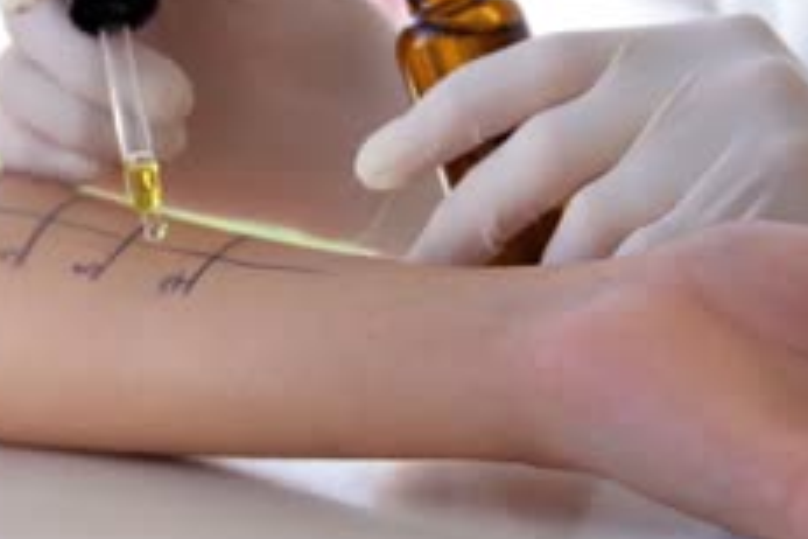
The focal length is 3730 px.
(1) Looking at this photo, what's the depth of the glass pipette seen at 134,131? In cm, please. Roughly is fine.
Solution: 83 centimeters.
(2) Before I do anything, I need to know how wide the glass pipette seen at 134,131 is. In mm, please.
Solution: 7 millimeters.
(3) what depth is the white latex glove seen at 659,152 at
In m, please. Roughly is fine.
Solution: 0.78 meters.
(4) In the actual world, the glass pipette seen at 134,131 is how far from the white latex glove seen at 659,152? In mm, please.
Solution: 121 millimeters.
